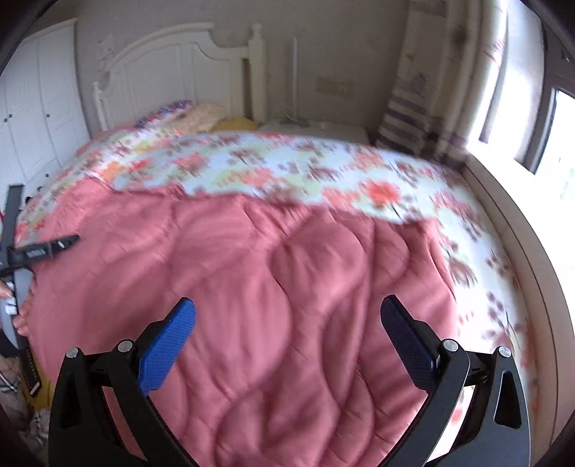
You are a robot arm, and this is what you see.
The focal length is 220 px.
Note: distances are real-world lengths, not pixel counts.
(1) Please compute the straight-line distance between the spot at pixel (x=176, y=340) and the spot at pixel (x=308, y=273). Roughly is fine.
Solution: 121 mm
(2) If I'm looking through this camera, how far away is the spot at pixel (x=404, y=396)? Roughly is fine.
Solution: 102 mm
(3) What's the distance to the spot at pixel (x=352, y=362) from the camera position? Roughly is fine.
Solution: 127 mm
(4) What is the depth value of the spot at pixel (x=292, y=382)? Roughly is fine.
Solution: 119 mm
